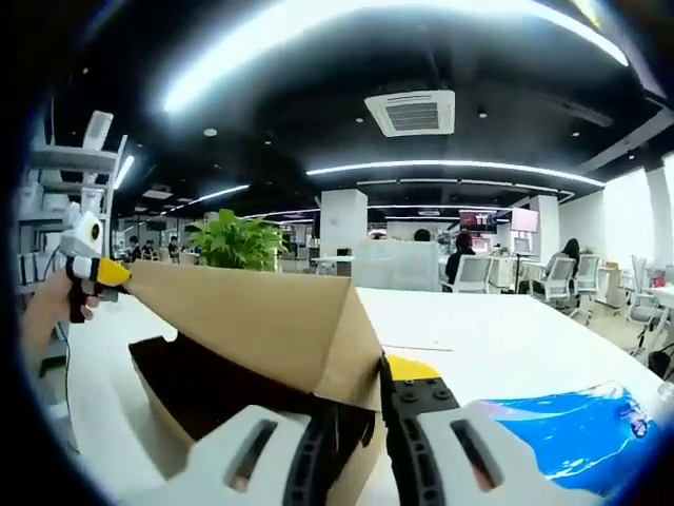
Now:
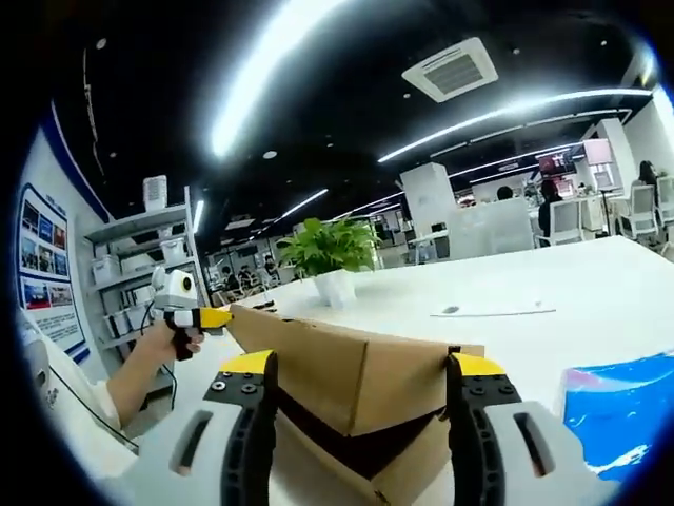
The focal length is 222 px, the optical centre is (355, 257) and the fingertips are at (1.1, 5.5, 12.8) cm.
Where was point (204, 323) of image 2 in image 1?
[101, 277]
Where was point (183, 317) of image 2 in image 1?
[82, 266]
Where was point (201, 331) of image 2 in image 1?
[96, 291]
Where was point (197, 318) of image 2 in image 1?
[95, 270]
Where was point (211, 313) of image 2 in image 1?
[109, 267]
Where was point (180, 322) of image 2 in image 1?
[78, 270]
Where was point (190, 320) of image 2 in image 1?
[87, 271]
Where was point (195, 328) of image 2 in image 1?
[91, 282]
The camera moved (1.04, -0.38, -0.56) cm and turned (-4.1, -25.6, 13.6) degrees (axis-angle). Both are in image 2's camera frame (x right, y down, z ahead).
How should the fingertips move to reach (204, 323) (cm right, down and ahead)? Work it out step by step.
In image 1: (101, 277)
Lens distortion: too large to triangulate
Estimated depth ≈ 22.8 cm
Right of the camera ≈ -19.4 cm
Down from the camera ≈ 8.5 cm
From the fingertips = (right, down, depth) − fingertips = (-19.4, 8.5, 22.8) − (1.1, 5.5, 12.8) = (-20.5, 3.0, 10.0) cm
Between the fingers? no
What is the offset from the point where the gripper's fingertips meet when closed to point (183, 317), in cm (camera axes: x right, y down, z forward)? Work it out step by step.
In image 1: (82, 266)
Lens distortion: too large to triangulate
Estimated depth ≈ 22.5 cm
Right of the camera ≈ -23.2 cm
Down from the camera ≈ 8.2 cm
From the fingertips = (right, down, depth) − fingertips = (-23.2, 8.2, 22.5) − (1.1, 5.5, 12.8) = (-24.3, 2.7, 9.7) cm
Between the fingers? no
